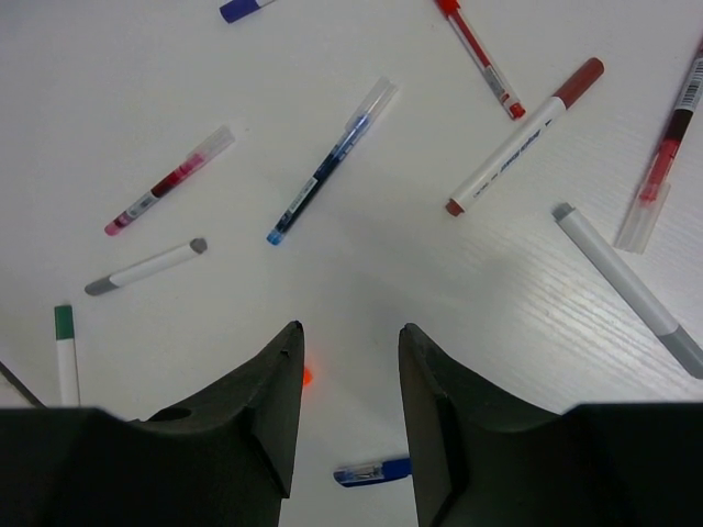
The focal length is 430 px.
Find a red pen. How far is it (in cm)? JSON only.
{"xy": [503, 92], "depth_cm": 27.0}
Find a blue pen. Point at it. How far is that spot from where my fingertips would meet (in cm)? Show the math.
Where the fingertips would meet: pixel (351, 331), depth ~ 14.9 cm
Blue pen: pixel (385, 90), depth ~ 29.8 cm
Ahead = object depth - fingertip depth = 29.8 - 14.9 = 14.9 cm
Right of the fingertips ~ 2.0 cm
Down from the fingertips ~ -14.5 cm
Distance = sqrt(ahead**2 + right**2 + down**2) = sqrt(14.9**2 + 2.0**2 + (-14.5)**2) = 20.9 cm
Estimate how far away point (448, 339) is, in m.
0.282
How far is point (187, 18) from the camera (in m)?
0.351
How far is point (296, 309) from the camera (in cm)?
31.6
